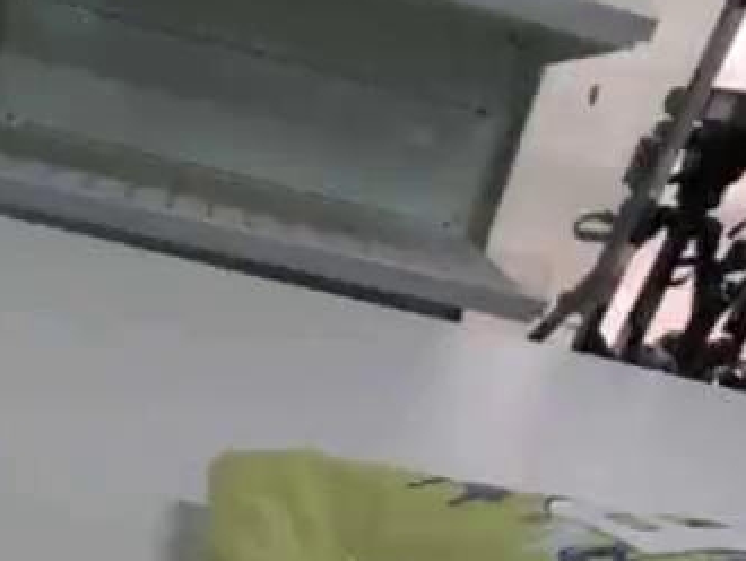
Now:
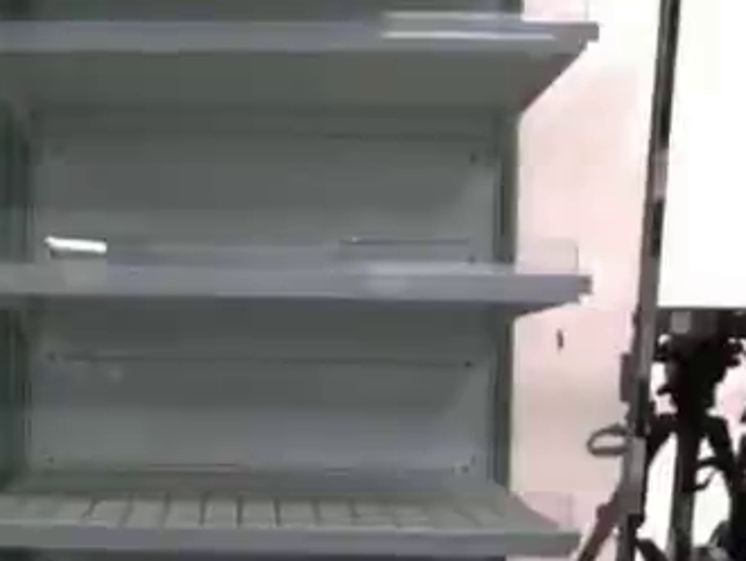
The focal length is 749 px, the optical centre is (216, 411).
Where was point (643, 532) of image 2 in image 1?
[599, 325]
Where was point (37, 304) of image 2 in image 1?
out of view
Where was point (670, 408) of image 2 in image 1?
[673, 201]
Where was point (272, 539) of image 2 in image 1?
[238, 243]
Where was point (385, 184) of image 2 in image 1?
out of view
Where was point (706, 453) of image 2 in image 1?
[690, 253]
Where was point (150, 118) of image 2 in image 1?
out of view
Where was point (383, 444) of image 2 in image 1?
[369, 179]
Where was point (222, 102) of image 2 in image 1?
out of view
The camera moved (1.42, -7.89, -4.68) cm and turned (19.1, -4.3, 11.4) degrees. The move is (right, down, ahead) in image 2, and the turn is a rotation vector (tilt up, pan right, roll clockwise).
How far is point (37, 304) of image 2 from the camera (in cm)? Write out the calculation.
Match in image 1: out of view, so can't triangulate
Depth ≈ 139.8 cm
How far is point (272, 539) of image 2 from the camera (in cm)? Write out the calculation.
Match in image 1: (238, 243)
Lens distortion: small
With the camera's turn undone = (238, 243) rotated by (-19.1, 4.3, -11.4) degrees = (285, 487)
Parallax in y = 487 - 539 = -52 px
Pixels from centre = 487 - 411 = 76 px
Depth = (focal length · move down - pixels from centre · move ahead) / parallax = (749 · (-7.89) - 76 · (-4.68)) / (-52) = (-5909.61 - (-355.68)) / (-52) = -5553.93 / (-52) = 106.8 cm
